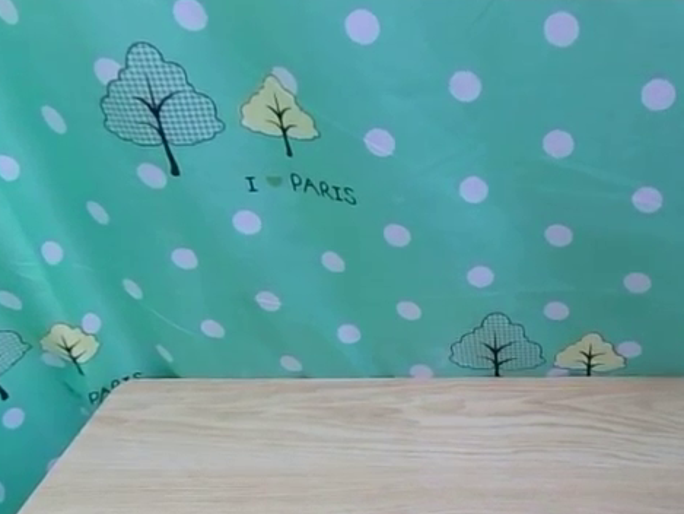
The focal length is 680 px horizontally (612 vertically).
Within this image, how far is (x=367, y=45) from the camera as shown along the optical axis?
585 mm

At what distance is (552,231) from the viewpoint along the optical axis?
0.635 metres

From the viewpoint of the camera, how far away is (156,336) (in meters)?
0.827

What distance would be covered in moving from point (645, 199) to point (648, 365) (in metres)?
0.233

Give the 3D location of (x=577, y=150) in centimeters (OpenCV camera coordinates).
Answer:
(20.5, -10.3, 58.3)

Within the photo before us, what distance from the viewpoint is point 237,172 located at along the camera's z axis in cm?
68.7

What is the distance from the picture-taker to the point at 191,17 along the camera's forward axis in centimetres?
62.7

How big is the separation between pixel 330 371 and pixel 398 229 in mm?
236

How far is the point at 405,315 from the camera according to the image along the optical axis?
72.6 cm

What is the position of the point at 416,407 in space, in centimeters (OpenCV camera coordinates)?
(8.0, 17.9, 71.8)

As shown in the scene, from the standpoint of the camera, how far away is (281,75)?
61.5cm

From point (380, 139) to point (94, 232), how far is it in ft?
1.092

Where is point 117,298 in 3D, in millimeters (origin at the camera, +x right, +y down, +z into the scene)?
(-246, 54, 807)

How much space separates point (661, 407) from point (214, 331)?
50.8 centimetres

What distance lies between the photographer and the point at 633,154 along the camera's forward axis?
0.568m

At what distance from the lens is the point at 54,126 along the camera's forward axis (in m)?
0.695
